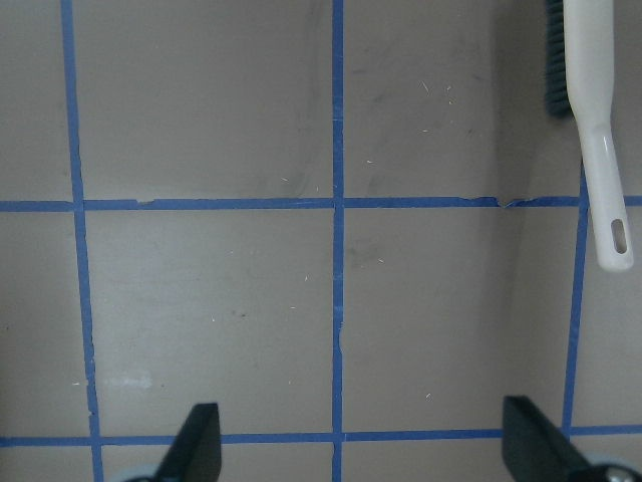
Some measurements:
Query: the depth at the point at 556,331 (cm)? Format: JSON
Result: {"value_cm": 47}
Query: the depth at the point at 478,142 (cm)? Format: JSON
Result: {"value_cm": 44}
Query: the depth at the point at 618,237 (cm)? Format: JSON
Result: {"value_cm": 37}
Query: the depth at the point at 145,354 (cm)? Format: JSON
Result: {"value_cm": 46}
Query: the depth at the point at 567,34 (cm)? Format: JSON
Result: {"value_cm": 38}
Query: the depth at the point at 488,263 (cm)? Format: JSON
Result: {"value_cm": 45}
